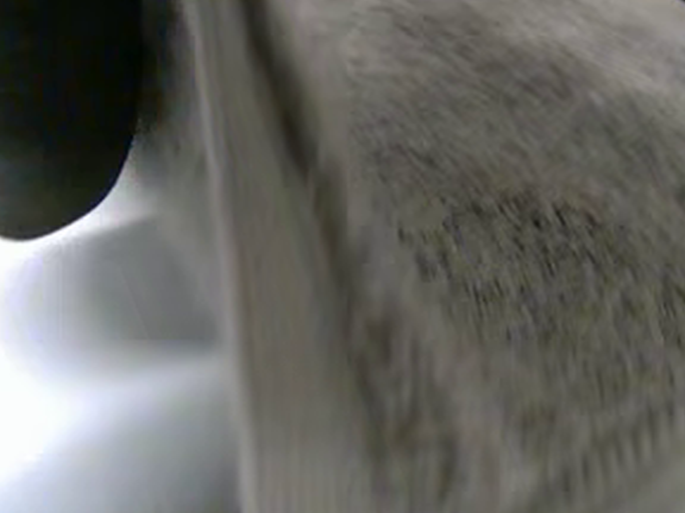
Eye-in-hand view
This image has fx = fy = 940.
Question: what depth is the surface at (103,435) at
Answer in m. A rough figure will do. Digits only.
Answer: 0.26

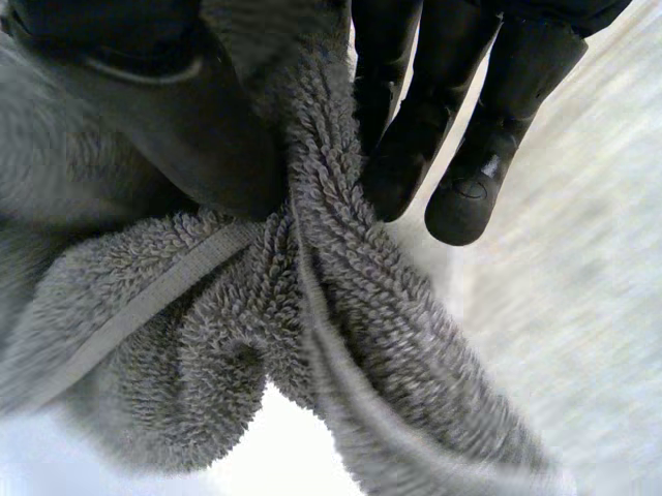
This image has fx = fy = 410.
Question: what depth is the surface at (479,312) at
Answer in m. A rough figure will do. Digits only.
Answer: 0.59

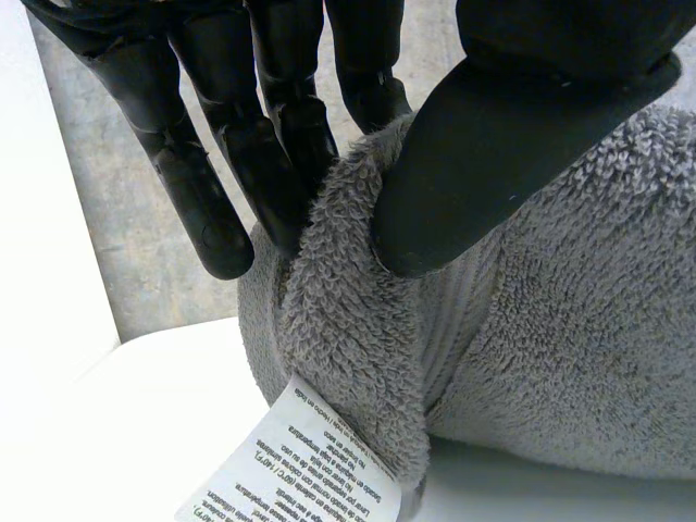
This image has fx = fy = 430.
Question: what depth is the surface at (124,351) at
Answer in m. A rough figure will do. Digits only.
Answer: 0.59

